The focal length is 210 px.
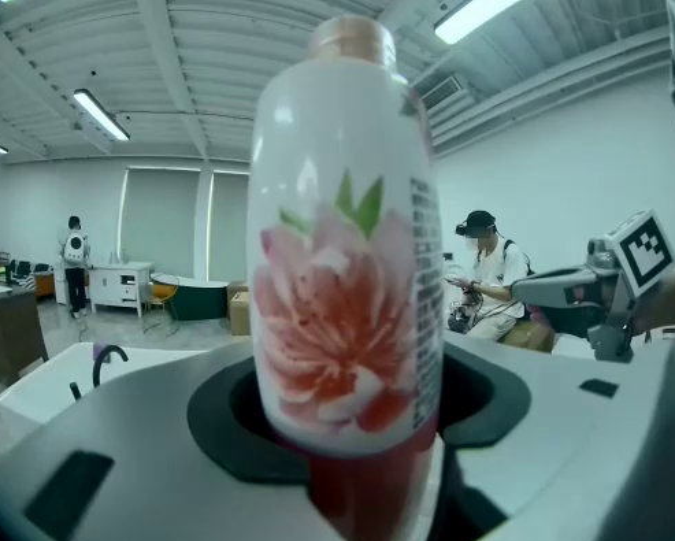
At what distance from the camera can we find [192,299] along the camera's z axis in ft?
9.31

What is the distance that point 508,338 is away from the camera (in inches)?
41.54

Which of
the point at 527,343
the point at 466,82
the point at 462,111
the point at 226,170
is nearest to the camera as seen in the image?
the point at 527,343

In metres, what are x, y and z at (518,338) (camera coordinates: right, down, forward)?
(1.108, 0.478, 1.008)

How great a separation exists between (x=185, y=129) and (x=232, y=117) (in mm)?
1119

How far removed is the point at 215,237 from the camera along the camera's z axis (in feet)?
11.49

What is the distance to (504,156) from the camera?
1.56m

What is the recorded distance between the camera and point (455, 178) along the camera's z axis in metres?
2.21

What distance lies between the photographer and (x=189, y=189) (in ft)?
10.38

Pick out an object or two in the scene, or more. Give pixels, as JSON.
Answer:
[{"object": "bottle", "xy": [344, 248]}]

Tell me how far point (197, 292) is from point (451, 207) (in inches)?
148.57

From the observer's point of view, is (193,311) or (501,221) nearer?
(501,221)

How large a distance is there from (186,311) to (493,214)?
4280 millimetres

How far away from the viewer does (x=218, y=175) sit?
11.002 feet

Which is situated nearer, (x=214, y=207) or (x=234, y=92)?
(x=234, y=92)

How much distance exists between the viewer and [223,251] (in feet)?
11.78

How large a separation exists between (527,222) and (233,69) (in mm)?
3286

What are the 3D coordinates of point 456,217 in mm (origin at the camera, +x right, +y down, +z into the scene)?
(1499, -647, 2275)
